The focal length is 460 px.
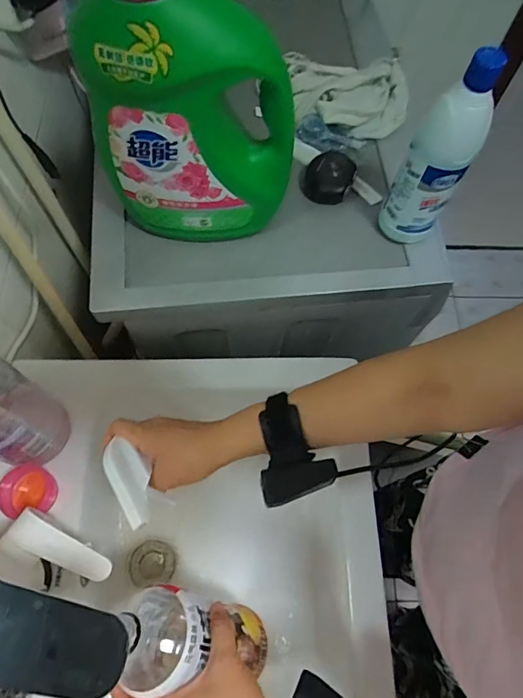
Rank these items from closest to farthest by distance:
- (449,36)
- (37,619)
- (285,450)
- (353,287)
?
(37,619), (285,450), (353,287), (449,36)

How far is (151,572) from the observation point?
60.2 centimetres

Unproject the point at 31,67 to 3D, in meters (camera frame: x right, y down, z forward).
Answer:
(-0.329, -0.403, 0.651)

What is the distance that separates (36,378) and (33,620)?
13.34 inches

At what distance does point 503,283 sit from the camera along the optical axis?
57.87 inches

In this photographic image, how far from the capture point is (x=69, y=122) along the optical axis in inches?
29.87

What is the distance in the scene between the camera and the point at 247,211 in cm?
53.2

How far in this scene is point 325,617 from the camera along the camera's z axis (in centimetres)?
57.2

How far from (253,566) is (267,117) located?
21.65 inches

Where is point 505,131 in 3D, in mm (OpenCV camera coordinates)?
(733, -654, 1367)

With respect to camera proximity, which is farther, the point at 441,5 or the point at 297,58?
the point at 441,5

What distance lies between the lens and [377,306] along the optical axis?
0.606 m

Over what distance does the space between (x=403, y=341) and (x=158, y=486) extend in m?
0.455

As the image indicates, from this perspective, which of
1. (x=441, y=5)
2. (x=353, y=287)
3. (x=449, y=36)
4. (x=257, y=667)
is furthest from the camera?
(x=449, y=36)

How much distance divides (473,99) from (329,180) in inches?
8.04

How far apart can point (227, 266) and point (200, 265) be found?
34 millimetres

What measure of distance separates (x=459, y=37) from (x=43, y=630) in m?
1.317

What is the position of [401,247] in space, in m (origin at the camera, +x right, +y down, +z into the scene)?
(0.181, -0.131, 0.589)

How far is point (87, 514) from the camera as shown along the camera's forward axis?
54.3 centimetres

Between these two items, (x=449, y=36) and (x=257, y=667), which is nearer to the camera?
(x=257, y=667)

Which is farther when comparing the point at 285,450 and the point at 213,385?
the point at 213,385

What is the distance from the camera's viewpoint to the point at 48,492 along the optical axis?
0.527 metres

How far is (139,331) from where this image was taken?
604 mm
